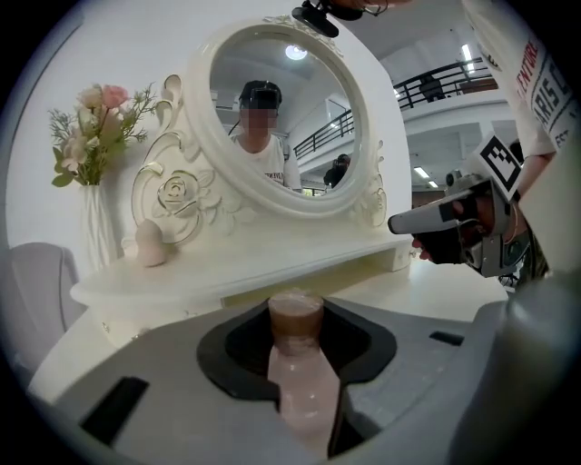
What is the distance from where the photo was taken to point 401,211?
566mm

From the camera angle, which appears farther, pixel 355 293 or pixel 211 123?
pixel 355 293

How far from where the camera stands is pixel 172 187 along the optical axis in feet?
0.52

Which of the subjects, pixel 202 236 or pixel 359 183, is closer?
pixel 202 236

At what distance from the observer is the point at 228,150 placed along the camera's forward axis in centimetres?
19.2

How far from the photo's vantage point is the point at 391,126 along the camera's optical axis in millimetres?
477

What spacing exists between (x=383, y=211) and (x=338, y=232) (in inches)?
9.04

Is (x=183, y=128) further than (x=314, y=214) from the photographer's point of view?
No

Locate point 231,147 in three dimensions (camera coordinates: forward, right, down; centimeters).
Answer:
(19.4, -10.0, -13.7)

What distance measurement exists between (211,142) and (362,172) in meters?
0.38

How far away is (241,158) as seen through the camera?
20.3 centimetres

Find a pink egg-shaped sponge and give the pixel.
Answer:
(150,244)

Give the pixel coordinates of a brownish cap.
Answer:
[295, 317]

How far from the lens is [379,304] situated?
20.8 cm

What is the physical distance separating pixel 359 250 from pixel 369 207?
0.23 m

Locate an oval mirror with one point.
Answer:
[282,101]

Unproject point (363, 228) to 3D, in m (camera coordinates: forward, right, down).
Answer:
(0.396, 0.221, -0.007)

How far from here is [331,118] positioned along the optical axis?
10.453 ft

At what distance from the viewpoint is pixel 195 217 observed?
19.0 cm

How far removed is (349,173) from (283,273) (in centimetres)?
36.0
